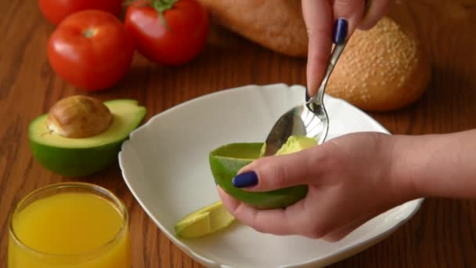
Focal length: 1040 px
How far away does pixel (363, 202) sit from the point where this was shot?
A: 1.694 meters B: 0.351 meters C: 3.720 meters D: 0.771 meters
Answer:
D
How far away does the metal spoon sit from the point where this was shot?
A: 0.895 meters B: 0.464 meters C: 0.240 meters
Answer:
A
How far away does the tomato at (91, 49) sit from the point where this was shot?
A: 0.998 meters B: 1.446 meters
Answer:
A
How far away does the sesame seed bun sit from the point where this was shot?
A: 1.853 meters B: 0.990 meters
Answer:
B
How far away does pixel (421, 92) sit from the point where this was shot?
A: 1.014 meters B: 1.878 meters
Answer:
A
